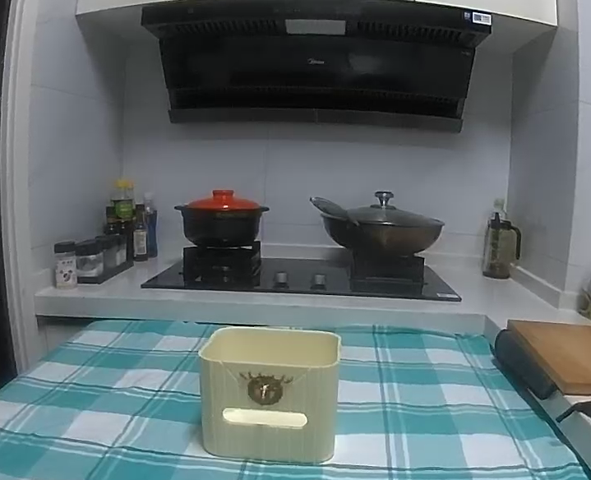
Q: From the camera, how far is point (459, 241)?
(A) 1.58 m (B) 2.49 m (C) 0.63 m (D) 1.00 m
A: (A)
Q: How far does the camera sit from point (289, 113)?
(A) 2.64 m (B) 1.53 m (C) 4.54 m
A: (B)
Q: Range to point (258, 150)?
(A) 3.25 m (B) 1.59 m
A: (B)
Q: What's the depth of point (431, 155) in this frame?
(A) 2.35 m (B) 1.55 m (C) 1.03 m (D) 0.68 m
A: (B)
Q: Distance between point (270, 237) and point (449, 309) please
(A) 0.49 m (B) 0.72 m
A: (B)
Q: For this image, determine the depth of point (57, 323).
(A) 2.35 m (B) 1.09 m
A: (B)
Q: Estimate the distance between the camera and point (449, 309).
(A) 0.68 m (B) 1.05 m (C) 0.44 m
A: (B)
Q: What's the depth of point (270, 237) in this frame?
(A) 1.62 m (B) 0.84 m
A: (A)
